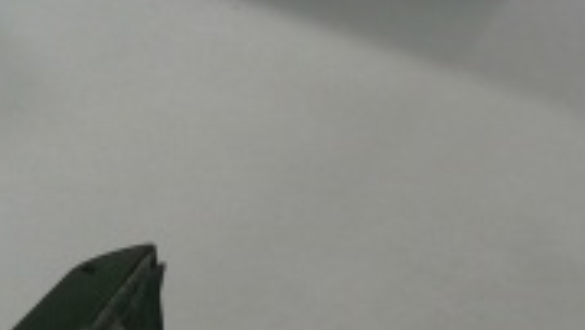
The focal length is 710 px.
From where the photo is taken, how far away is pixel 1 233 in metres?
0.20

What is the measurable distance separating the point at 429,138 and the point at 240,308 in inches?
2.91

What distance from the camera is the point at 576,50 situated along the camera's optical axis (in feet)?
0.72

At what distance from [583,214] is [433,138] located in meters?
0.05

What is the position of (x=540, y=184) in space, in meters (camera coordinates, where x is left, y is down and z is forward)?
(-0.069, 0.005, 0.193)

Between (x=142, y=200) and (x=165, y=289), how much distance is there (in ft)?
0.10

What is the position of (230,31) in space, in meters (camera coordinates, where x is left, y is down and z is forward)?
(0.020, -0.043, 0.241)

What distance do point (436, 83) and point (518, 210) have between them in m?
0.05

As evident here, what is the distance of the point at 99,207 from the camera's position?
0.672ft

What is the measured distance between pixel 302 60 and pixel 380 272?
79mm

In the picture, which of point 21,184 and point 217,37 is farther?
point 217,37

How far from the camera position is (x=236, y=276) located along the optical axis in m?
0.19

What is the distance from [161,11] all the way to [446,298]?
139mm

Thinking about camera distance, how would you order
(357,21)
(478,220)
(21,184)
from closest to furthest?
(478,220) < (21,184) < (357,21)

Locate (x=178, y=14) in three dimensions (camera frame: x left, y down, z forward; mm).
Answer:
(38, -49, 248)

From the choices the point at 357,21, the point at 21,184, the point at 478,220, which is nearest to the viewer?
the point at 478,220

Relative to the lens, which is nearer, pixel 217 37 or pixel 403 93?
pixel 403 93

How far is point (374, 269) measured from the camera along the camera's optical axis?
183 mm

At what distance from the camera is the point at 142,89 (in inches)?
9.03

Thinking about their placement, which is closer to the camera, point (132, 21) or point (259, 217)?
point (259, 217)

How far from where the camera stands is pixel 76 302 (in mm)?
84

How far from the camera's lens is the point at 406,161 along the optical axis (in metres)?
0.20

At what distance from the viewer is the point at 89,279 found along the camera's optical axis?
0.09 m
